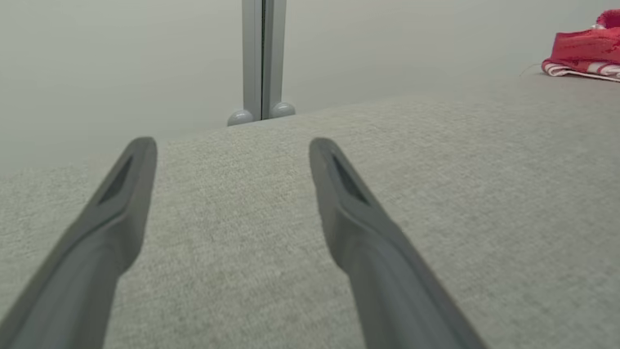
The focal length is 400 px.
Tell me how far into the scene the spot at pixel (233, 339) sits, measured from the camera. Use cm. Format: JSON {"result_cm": 13.1}
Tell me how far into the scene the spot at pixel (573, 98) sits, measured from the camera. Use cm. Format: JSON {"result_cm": 33.2}
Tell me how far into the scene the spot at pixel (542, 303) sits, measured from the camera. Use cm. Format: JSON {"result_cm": 15.1}
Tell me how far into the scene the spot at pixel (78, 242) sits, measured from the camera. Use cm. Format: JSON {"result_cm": 6.7}
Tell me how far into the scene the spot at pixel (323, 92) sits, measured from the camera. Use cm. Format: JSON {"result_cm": 63.2}
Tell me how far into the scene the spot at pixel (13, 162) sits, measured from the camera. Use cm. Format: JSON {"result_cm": 44.7}
